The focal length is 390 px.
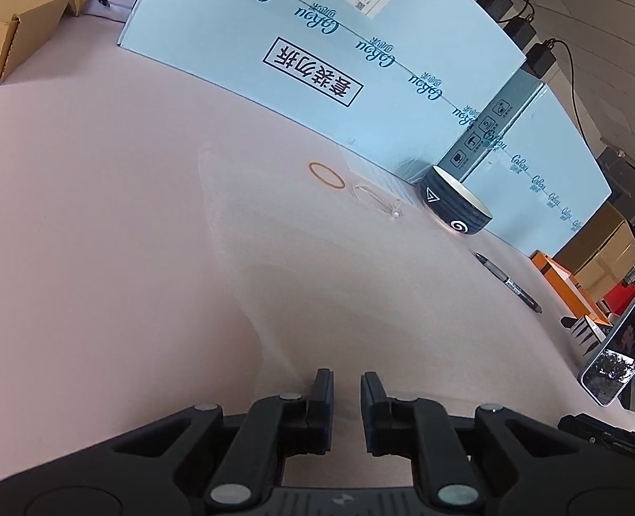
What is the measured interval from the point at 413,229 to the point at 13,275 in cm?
38.0

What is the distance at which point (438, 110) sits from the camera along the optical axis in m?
0.51

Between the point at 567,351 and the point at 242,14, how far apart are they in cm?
61.1

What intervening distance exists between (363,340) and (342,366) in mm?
31

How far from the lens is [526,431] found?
75 mm

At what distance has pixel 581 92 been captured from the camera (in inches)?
166.83

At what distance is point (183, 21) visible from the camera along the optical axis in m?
0.37

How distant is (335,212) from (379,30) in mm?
269

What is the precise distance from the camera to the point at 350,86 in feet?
1.54

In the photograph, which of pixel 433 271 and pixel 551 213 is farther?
pixel 551 213

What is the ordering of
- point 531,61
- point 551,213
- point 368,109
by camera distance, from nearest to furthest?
1. point 368,109
2. point 531,61
3. point 551,213

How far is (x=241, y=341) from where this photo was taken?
0.16 m

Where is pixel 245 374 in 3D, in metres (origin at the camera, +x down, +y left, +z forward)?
(0.047, 0.030, 0.152)

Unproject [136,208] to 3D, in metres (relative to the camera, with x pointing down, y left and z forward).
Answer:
(-0.027, 0.095, 0.188)

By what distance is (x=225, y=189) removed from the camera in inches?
9.94

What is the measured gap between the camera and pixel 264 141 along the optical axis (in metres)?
0.36
